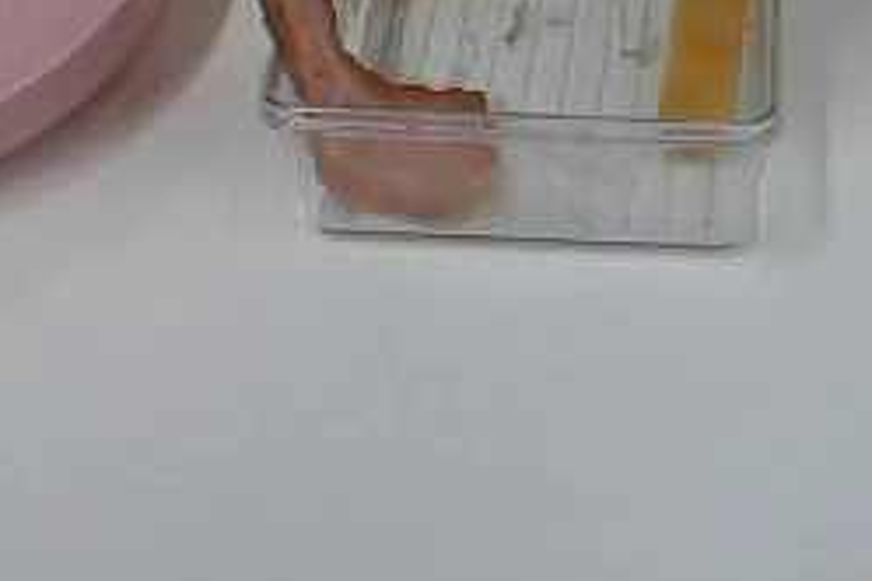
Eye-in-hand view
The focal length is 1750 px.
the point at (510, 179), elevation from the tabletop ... 2.2 cm
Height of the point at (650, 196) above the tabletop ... 1.8 cm
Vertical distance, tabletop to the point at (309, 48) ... 5.0 cm
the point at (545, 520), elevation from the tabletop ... 0.0 cm
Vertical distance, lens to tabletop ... 34.6 cm
